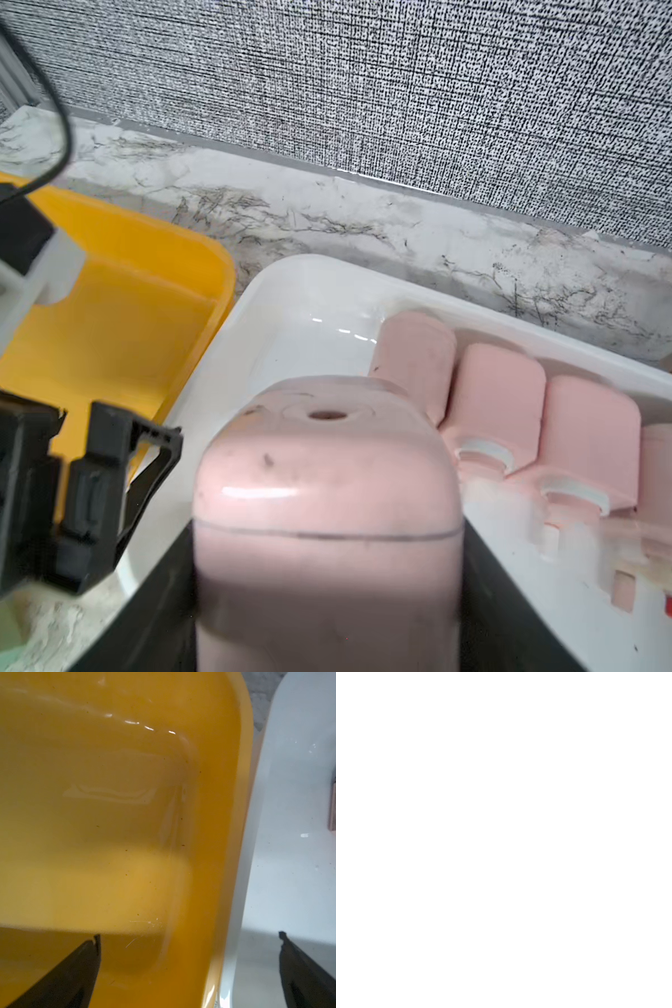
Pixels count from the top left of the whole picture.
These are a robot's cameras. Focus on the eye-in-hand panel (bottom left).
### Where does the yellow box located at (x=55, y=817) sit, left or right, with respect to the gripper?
left

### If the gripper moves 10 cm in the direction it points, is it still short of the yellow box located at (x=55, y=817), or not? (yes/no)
No.

